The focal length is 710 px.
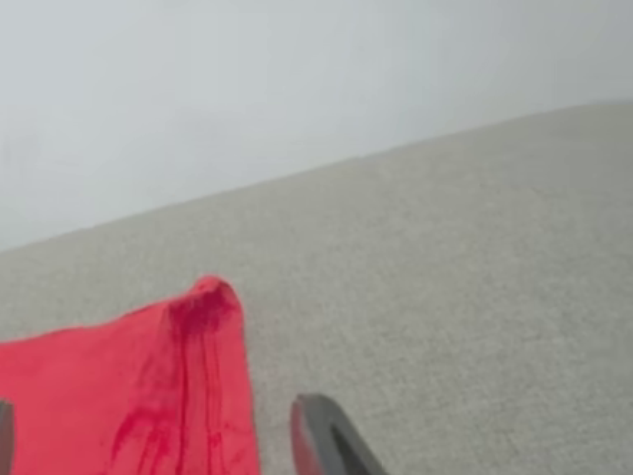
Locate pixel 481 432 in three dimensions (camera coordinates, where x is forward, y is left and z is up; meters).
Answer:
(0.234, -0.054, -0.063)

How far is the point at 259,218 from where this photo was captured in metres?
0.414

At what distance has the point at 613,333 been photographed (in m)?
0.272

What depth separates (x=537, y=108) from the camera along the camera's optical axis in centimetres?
66.8

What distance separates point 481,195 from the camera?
39.3 cm

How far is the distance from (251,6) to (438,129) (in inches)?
7.40

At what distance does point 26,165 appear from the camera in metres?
0.615

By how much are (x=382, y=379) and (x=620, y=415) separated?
0.250 ft

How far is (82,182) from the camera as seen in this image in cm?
62.8

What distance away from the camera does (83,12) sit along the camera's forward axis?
58.2 centimetres

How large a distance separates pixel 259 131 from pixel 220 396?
405 mm

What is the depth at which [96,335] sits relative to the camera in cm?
31.6

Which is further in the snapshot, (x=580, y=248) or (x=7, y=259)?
(x=7, y=259)

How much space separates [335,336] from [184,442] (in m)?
0.080

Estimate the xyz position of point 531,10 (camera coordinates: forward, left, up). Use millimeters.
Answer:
(638, -163, 170)

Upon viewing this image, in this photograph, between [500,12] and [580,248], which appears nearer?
[580,248]

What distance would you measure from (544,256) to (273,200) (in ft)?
0.563

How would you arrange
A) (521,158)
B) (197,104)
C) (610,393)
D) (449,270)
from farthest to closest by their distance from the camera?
(197,104)
(521,158)
(449,270)
(610,393)

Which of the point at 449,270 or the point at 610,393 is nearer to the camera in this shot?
the point at 610,393

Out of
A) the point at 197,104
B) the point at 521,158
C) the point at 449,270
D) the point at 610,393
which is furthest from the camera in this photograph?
the point at 197,104

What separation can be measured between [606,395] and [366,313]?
3.78 inches

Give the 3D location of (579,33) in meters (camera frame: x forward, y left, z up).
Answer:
(0.651, -0.203, 0.154)

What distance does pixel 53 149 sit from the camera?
0.613 m
